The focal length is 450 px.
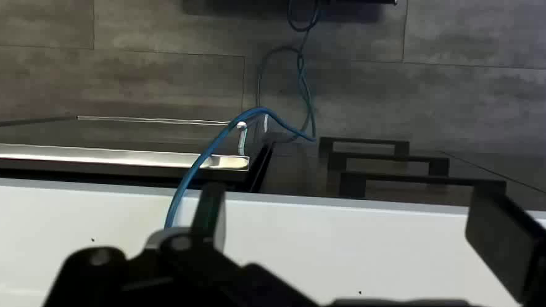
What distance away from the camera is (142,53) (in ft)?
4.240

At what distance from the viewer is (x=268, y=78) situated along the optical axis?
1.280 meters

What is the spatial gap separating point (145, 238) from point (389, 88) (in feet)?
3.070

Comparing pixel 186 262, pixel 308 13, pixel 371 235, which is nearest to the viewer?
pixel 186 262

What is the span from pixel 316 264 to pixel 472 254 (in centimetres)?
16.7

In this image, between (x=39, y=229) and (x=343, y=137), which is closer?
(x=39, y=229)

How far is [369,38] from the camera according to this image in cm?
126.5

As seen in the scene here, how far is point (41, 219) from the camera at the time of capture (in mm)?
523

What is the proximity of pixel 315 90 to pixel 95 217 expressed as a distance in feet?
2.860

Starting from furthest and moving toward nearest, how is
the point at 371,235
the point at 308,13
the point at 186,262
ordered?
the point at 308,13
the point at 371,235
the point at 186,262

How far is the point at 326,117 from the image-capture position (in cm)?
129.3

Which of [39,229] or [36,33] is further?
[36,33]

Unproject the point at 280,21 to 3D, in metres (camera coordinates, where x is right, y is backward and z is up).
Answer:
(0.020, -1.264, 0.369)

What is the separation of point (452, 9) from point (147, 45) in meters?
0.851

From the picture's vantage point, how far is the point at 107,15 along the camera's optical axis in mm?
1284

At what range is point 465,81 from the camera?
49.80 inches

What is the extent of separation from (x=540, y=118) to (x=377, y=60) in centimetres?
47.2

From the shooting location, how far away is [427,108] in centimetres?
127.8

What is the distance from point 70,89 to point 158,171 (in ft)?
3.033

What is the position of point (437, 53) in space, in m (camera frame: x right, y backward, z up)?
(0.451, -1.261, 0.275)

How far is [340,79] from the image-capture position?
4.202 ft

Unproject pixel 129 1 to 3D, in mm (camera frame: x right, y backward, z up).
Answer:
(-406, -1275, 432)
